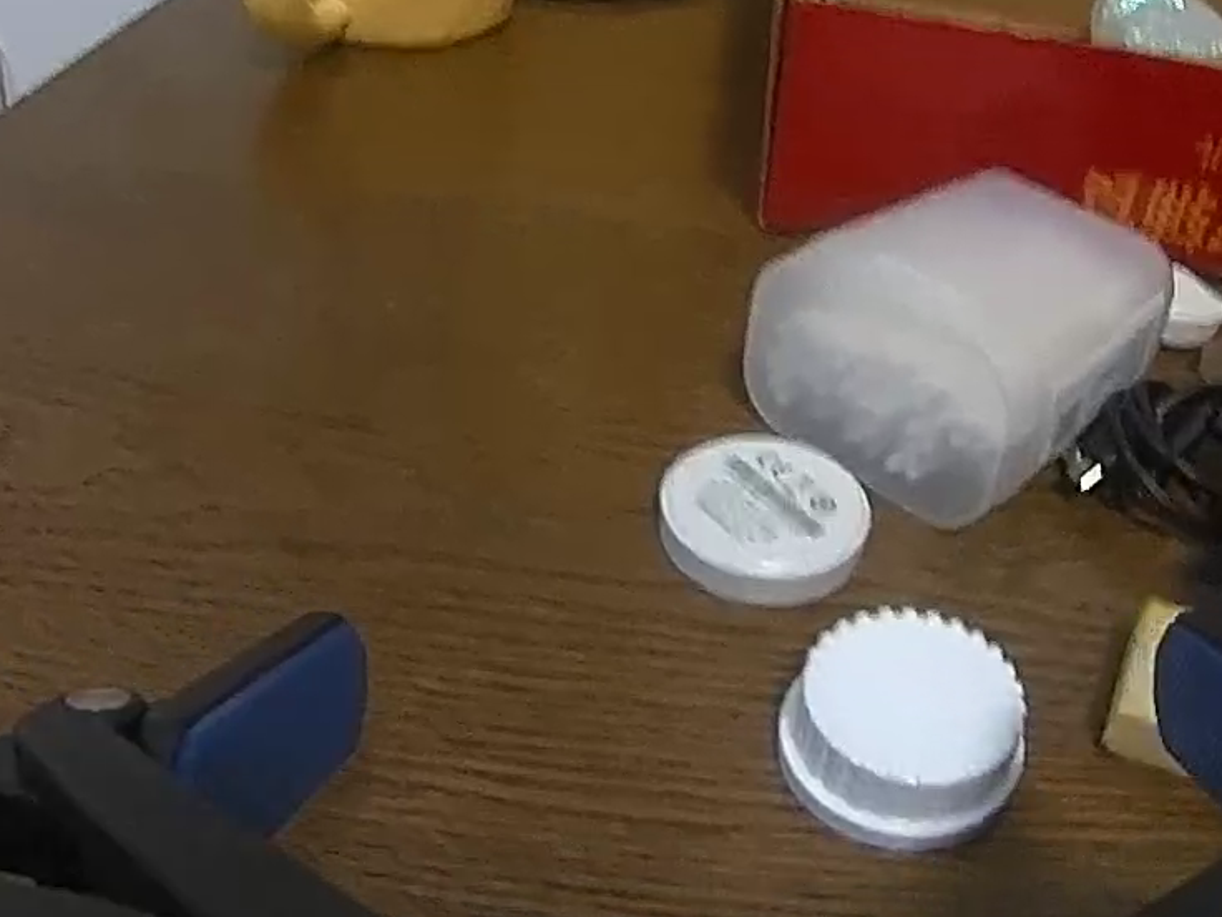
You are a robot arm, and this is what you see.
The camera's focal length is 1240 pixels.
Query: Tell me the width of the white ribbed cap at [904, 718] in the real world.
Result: 4.0 cm.
